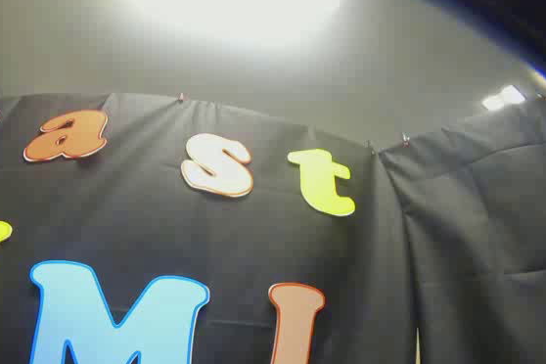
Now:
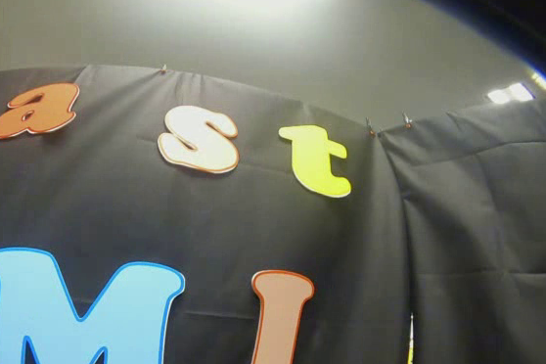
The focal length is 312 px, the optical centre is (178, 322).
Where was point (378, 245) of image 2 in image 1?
[382, 257]
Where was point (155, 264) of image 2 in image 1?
[182, 278]
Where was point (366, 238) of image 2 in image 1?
[371, 250]
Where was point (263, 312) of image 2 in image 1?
[280, 321]
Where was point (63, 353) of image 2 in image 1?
[100, 357]
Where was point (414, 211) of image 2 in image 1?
[414, 225]
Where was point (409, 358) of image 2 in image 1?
[416, 361]
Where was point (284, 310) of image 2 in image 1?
[298, 319]
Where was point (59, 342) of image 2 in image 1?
[96, 347]
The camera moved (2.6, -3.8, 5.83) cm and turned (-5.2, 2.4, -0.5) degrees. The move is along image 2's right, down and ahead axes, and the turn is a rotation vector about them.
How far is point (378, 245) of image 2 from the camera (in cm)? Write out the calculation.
Match in image 1: (382, 257)
Lens distortion: too large to triangulate
Estimated depth ≈ 62.6 cm
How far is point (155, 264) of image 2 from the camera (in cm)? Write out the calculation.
Match in image 1: (182, 278)
Lens distortion: too large to triangulate
Estimated depth ≈ 51.9 cm
